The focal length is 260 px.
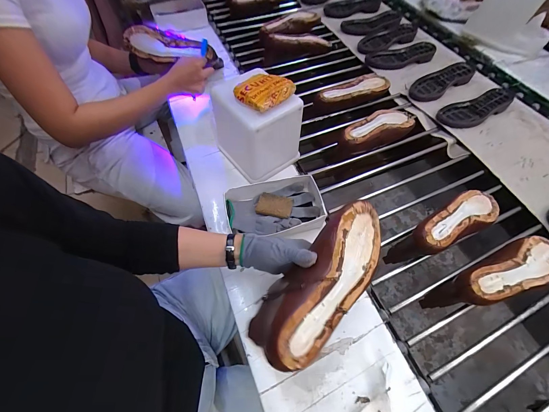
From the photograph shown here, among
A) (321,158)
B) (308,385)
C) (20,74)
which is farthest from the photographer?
(321,158)

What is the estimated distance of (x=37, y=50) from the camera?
17.45 inches

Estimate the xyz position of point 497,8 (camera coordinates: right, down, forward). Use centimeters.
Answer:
(79.2, -70.0, 91.0)

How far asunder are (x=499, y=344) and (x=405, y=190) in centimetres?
44.9

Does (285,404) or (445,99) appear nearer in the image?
(285,404)

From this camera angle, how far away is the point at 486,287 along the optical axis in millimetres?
450

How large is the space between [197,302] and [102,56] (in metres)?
0.78

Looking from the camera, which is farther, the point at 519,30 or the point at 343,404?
the point at 519,30

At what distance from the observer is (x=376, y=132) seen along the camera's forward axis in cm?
66.9

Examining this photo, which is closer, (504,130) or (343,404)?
(343,404)

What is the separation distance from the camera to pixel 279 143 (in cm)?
53.9

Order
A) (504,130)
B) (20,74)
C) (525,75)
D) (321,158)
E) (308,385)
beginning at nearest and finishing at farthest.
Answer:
1. (308,385)
2. (20,74)
3. (321,158)
4. (504,130)
5. (525,75)

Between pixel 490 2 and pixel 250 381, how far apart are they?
54.66 inches

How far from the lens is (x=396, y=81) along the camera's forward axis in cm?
91.8

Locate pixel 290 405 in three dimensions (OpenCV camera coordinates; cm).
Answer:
(2.4, 29.4, 37.9)

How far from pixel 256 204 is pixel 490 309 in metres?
0.65

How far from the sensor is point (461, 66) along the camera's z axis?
91.1 centimetres

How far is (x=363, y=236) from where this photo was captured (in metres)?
0.35

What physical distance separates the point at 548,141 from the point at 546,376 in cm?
63.5

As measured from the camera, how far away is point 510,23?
92.5 cm

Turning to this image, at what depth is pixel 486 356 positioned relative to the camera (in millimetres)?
592

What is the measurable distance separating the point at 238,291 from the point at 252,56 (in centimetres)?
86.6

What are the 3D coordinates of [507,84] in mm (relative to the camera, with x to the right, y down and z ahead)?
(821, -429, 902)
